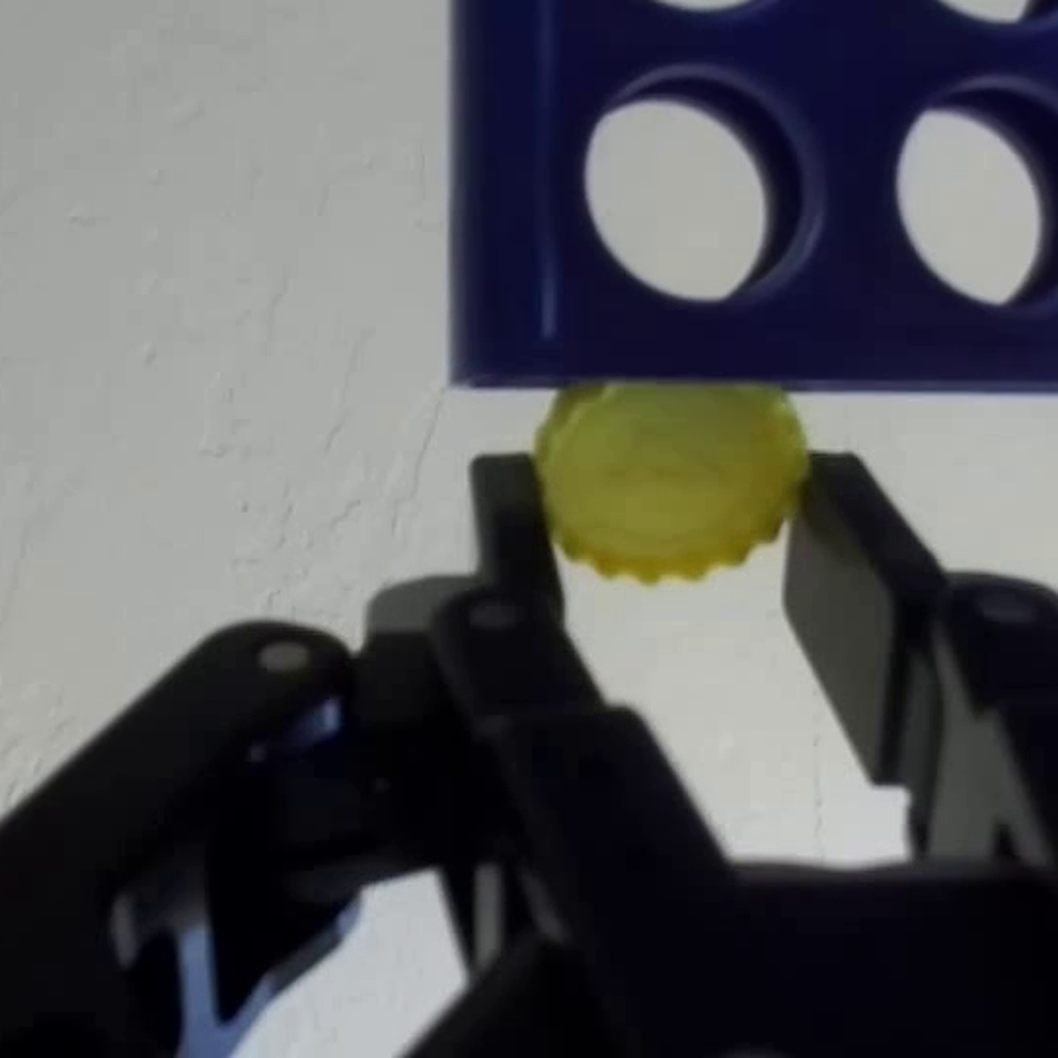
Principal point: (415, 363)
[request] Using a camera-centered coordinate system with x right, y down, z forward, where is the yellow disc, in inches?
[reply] (1.1, 0.4, 6.3)
